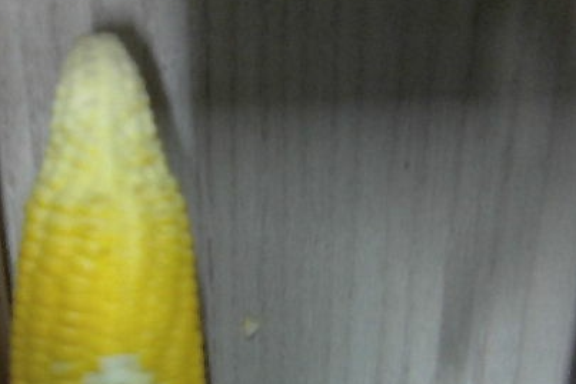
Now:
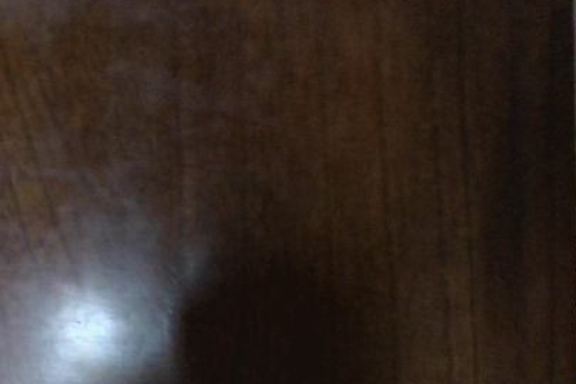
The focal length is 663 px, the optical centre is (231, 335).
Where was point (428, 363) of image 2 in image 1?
out of view
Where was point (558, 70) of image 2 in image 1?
out of view
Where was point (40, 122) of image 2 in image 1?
out of view
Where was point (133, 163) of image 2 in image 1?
out of view
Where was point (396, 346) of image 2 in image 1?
out of view
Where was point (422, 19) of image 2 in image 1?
out of view
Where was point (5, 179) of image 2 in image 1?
out of view
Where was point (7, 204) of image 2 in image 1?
out of view
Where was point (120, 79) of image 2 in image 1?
out of view
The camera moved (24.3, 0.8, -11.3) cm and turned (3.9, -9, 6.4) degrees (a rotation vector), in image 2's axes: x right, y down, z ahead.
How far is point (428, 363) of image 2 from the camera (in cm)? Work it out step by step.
In image 1: out of view, so can't triangulate
Depth ≈ 23.2 cm
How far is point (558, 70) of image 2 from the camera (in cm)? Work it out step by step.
In image 1: out of view, so can't triangulate
Depth ≈ 21.0 cm
